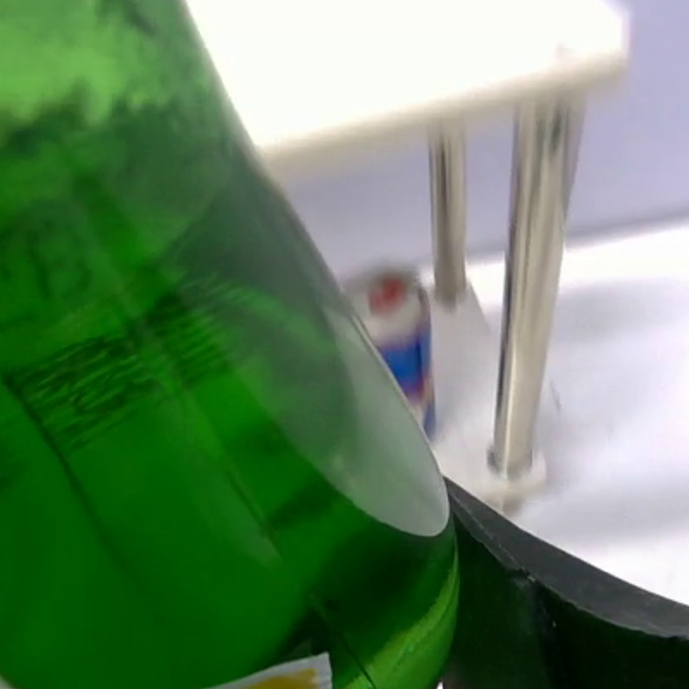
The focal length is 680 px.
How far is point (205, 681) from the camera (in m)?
0.068
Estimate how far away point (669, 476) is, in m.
0.487
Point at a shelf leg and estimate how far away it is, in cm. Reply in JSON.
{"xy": [548, 126], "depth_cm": 24.8}
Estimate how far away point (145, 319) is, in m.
0.061
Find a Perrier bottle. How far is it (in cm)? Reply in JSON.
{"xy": [35, 338], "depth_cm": 5.8}
